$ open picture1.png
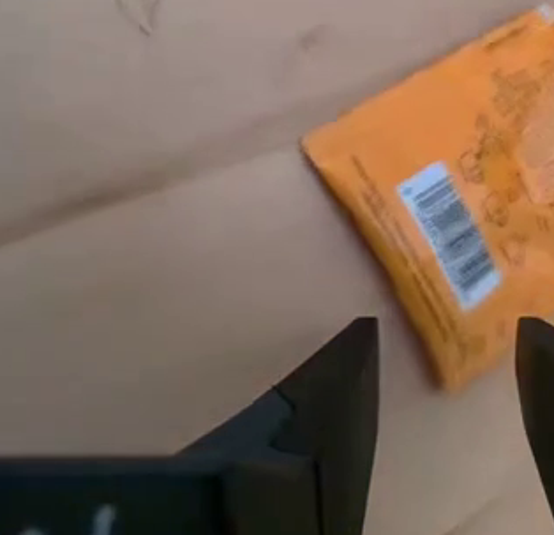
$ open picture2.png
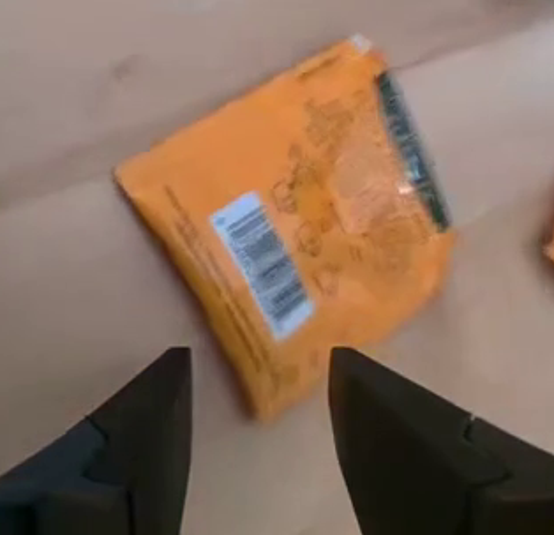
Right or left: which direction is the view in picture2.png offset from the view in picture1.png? Right
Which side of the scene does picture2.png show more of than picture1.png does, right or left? Right
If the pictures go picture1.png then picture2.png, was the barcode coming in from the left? No
